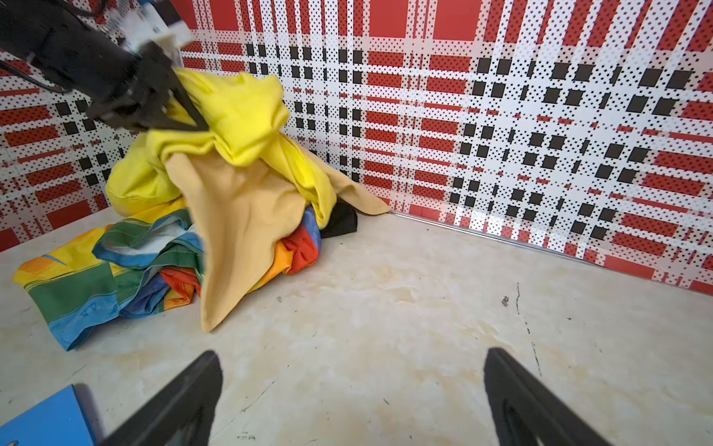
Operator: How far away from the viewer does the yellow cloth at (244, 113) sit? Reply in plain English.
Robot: The depth of the yellow cloth at (244, 113) is 348 millimeters.
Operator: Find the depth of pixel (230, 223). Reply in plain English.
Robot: The photo places pixel (230, 223) at a depth of 366 millimeters.
